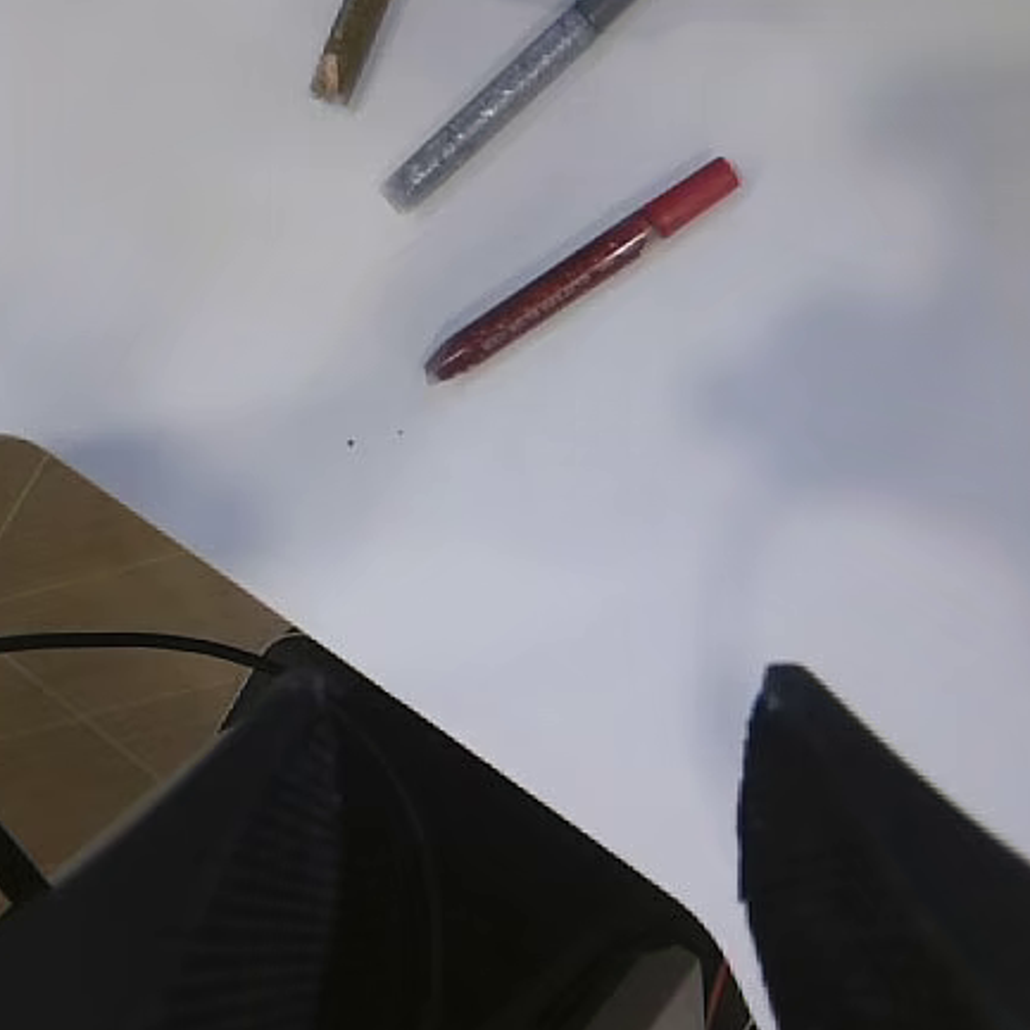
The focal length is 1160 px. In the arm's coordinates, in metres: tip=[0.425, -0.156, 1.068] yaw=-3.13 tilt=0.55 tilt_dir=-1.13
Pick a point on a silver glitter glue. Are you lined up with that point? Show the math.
Silver glitter glue: at (567, 39)
Spot straight below the gripper: (725, 586)
Gap right in the picture ≈ -0.054 m
Gap up in the picture ≈ 0.200 m
Picture right, in the arm's axes = (cos(yaw), sin(yaw)) = (cos(-3.13), sin(-3.13)) = (-1.000, -0.012)
Picture up, in the arm's axes = (-sin(yaw), cos(yaw)) = (0.012, -1.000)
Move = gap right * picture right + gap up * picture up = -0.054 * (-1.000, -0.012) + 0.200 * (0.012, -1.000) = (0.056, -0.199) m
New position = tip + move = (0.425, -0.156) + (0.056, -0.199) = (0.481, -0.355) m
Length of the move = sqrt(0.056^2 + (-0.199)^2) = 0.207 m
Lined up (within 0.02 m)? 0.207 >= 0.02, so no
